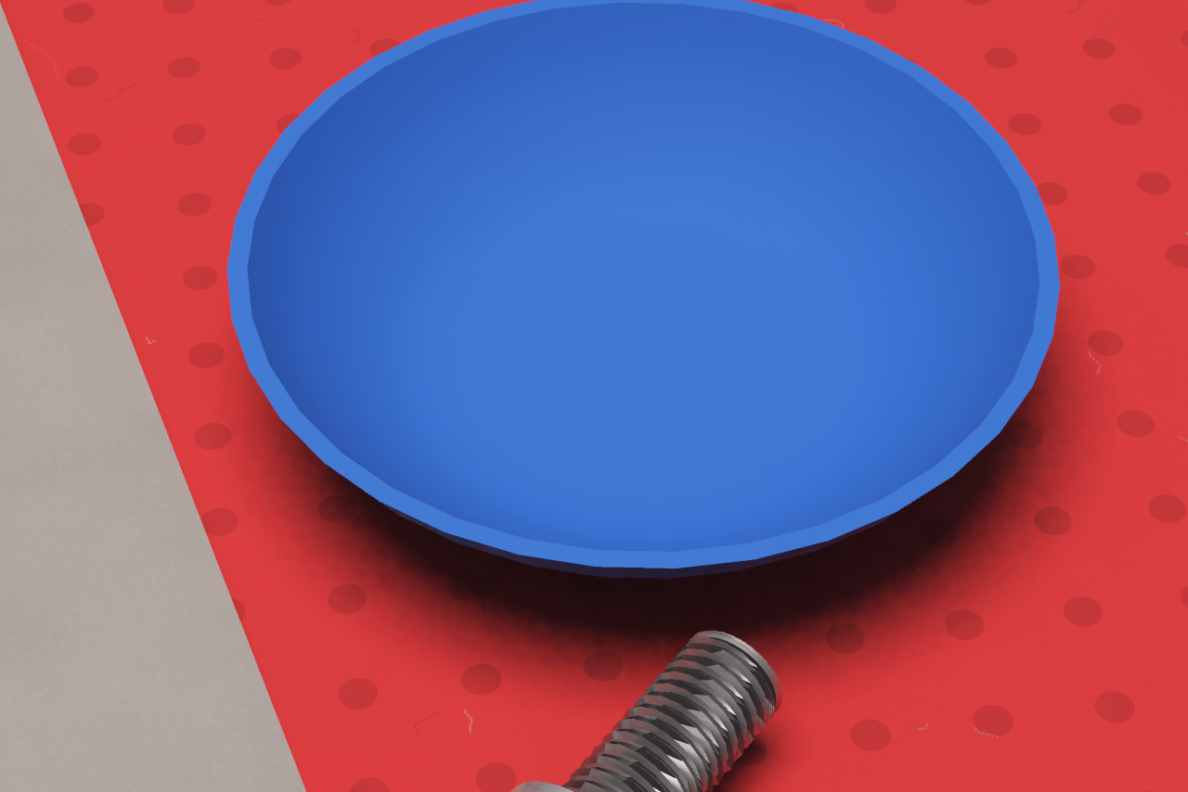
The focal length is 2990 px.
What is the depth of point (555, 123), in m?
0.49
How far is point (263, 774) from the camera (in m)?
0.41
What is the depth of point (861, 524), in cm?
41.1
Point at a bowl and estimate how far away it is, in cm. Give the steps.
Pixel: (643, 283)
Edge pixels: (229, 289), (1059, 289)
Size in pixels = 1059 - 229 = 830 px
Actual size ~ 12.3 cm
Depth = focal length * actual size / size in pixels = 2990 * 12.3 / 830 = 44.3 cm
